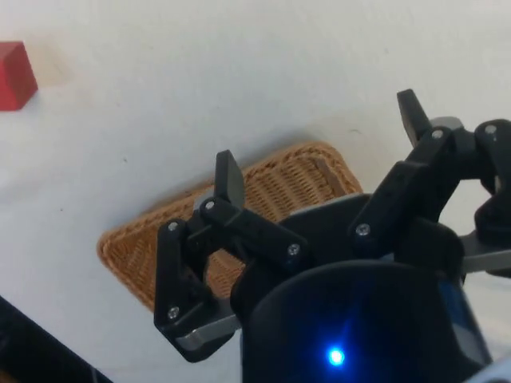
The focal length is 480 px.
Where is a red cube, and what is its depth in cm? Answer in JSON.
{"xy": [13, 75], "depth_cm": 44.3}
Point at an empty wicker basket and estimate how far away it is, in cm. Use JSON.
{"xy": [275, 191], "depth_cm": 56.1}
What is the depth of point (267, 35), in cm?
46.1
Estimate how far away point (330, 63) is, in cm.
47.8
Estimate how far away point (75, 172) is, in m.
0.557
